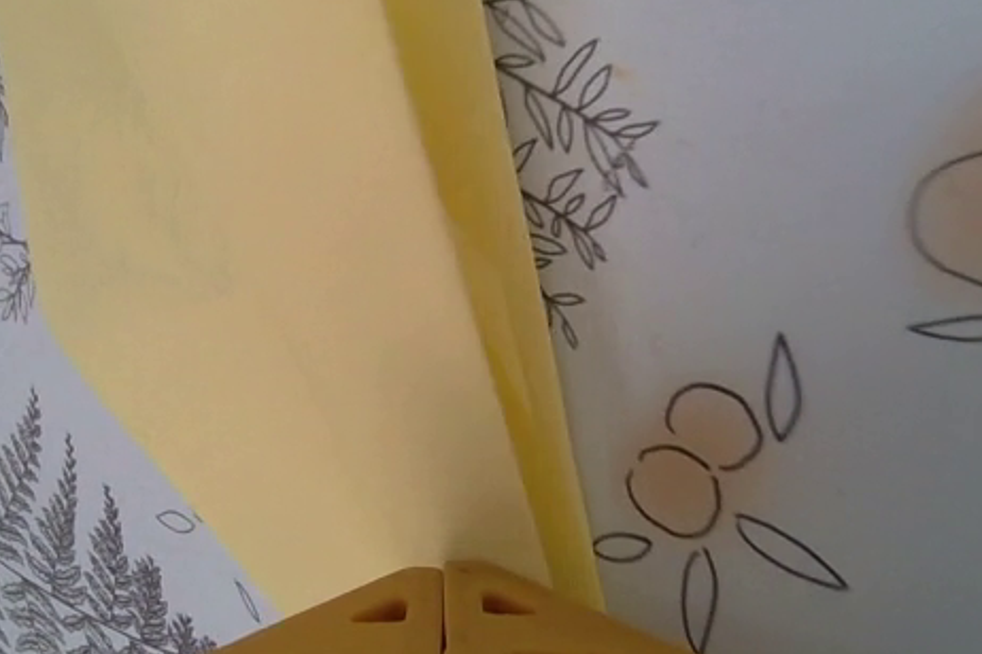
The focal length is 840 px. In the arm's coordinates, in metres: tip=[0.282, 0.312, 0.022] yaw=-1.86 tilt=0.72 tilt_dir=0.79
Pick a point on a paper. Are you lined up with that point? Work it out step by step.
Paper: at (375, 455)
Spot straight below the gripper: (476, 589)
Error right in the image: about -0.014 m
Error up in the image: about 0.015 m
Image right, in the arm's axes = (cos(yaw), sin(yaw)) = (cos(-1.86), sin(-1.86)) = (-0.285, -0.958)
Image up, in the arm's axes = (-sin(yaw), cos(yaw)) = (0.958, -0.285)
Move = error right * image right + error up * image up = -0.014 * (-0.285, -0.958) + 0.015 * (0.958, -0.285) = (0.018, 0.009) m
Target = tip + move = (0.282, 0.312) + (0.018, 0.009) = (0.300, 0.321) m
Distance to move = sqrt(0.018^2 + 0.009^2) = 0.02012 m
Lined up (within 0.02 m)? 0.02012 >= 0.02, so no
